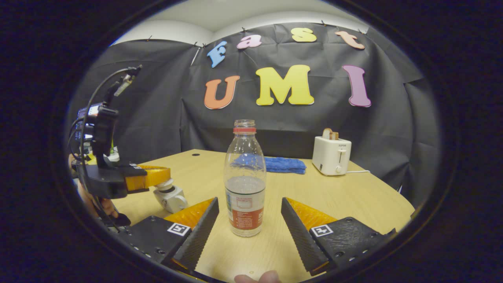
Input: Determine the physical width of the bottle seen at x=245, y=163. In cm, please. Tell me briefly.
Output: From the image, the width of the bottle seen at x=245, y=163 is estimated at 5.5 cm.
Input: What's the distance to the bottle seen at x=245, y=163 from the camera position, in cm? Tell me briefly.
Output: The z-distance from the camera to the bottle seen at x=245, y=163 is 15.9 cm.
